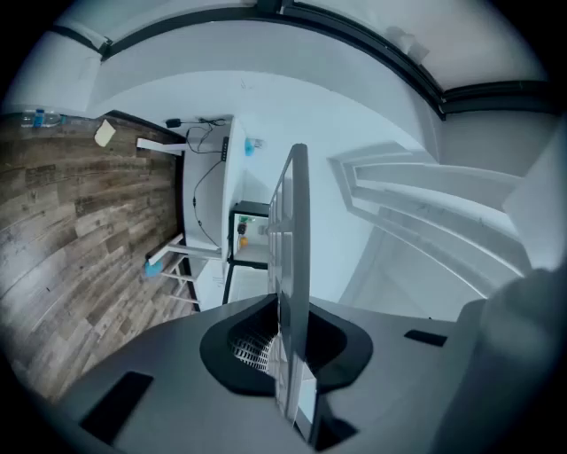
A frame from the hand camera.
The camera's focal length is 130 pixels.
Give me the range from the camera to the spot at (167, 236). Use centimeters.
Looks like 114.4cm.

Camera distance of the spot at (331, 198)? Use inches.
That's 56.6in.

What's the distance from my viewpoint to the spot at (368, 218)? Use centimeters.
Somewhere near 118.5cm.

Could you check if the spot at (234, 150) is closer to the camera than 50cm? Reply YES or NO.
NO

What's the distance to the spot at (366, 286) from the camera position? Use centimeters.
The spot at (366, 286) sits about 219.1cm away.

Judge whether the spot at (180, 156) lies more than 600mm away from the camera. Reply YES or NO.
YES

